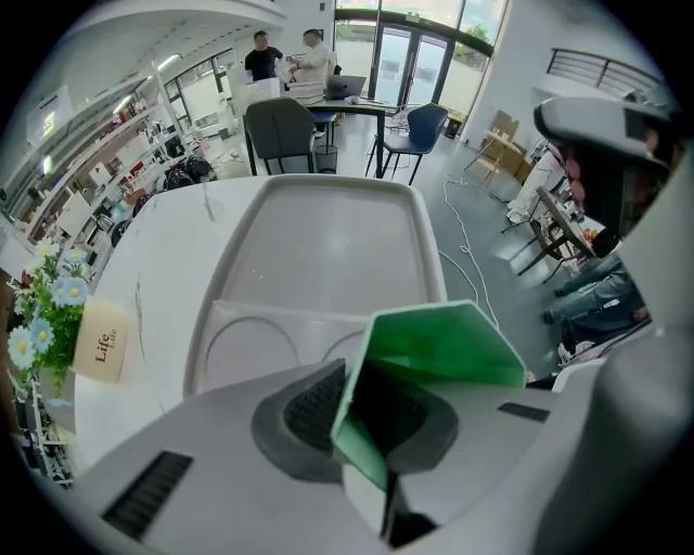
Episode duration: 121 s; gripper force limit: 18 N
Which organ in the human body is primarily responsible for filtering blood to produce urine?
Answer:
The kidney
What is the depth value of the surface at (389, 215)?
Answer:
20 centimeters
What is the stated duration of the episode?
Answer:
121 s
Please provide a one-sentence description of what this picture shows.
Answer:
A fisheye view from a robotic gripper shows it holding a green object near a grey tray on a white table, in a bright room with shelves, chairs and several people in the background.
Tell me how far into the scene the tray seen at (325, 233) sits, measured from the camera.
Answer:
19 centimeters
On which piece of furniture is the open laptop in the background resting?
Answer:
On a table
